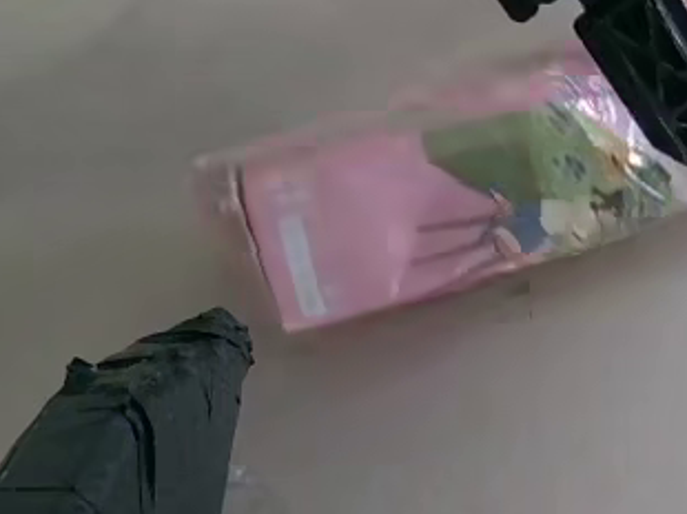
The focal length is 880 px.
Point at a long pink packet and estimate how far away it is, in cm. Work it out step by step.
Pixel: (510, 167)
Edges: (554, 53), (615, 238)
Apparent size = √((615 - 554)² + (238 - 53)²) = 195 px
Physical size ≈ 6.8 cm
Distance = focal length · physical size / apparent size = 880 · 6.8 / 195 = 30.7 cm
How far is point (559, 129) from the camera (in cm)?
29.2
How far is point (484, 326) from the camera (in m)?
0.30
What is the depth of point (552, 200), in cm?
28.9
